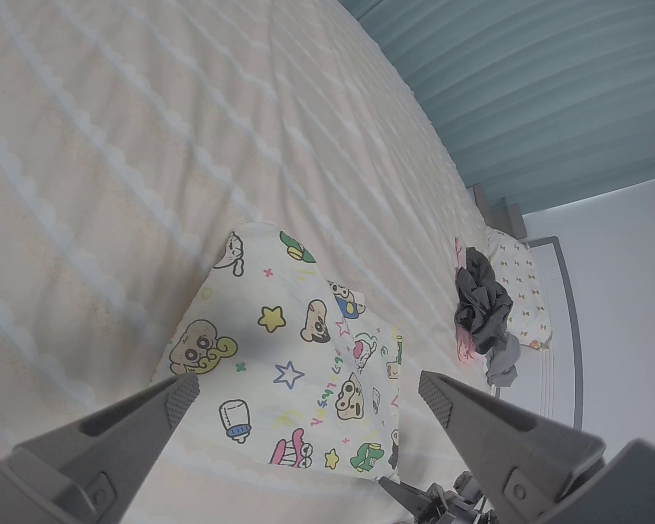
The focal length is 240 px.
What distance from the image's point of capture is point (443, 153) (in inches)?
39.11

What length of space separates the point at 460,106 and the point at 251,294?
1556mm

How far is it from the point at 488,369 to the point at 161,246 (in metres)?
1.221

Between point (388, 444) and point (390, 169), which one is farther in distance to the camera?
point (390, 169)

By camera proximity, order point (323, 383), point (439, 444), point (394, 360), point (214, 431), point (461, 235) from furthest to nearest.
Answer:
point (461, 235)
point (439, 444)
point (394, 360)
point (323, 383)
point (214, 431)

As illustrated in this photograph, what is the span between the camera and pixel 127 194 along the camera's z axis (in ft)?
0.519

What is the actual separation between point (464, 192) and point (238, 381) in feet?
4.257

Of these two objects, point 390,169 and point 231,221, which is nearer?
point 231,221

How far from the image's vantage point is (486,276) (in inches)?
28.19

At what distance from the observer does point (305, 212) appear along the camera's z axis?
30.2cm

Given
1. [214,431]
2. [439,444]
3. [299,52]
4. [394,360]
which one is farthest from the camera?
[439,444]

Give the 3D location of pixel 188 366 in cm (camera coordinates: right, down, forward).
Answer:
(-10.0, 7.7, 14.7)

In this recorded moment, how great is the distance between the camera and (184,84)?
0.207 meters

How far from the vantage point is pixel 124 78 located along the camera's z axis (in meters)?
0.157

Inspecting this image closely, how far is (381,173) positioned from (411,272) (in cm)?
21.8

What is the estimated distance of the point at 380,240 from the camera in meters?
0.420

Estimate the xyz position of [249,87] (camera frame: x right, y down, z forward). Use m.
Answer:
(-0.104, -0.242, 0.271)

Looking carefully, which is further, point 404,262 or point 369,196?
point 404,262

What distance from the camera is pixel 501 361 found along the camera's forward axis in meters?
0.860

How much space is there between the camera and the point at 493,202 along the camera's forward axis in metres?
1.627

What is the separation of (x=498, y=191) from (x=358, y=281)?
5.910ft

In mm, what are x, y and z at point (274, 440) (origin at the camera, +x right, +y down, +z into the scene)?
(-42, 149, 166)

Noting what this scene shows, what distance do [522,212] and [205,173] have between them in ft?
7.085
